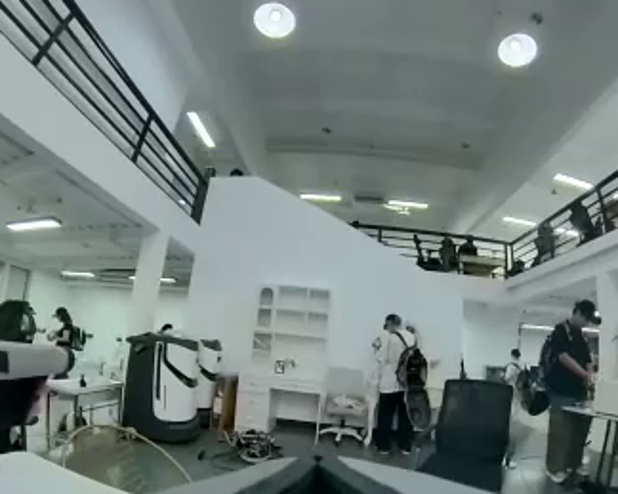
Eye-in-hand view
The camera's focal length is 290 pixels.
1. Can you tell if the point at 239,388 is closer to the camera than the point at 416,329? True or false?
true
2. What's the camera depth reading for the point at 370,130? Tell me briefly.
The camera is 6.76 m from the point at 370,130.
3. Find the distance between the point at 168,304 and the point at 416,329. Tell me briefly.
Looks like 5.27 m.
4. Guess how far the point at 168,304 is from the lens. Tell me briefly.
Depth: 6.06 m.
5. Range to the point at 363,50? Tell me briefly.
Estimated at 4.88 m.
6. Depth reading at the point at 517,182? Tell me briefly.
Its depth is about 5.53 m.
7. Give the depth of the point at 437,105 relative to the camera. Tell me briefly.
Around 5.68 m.
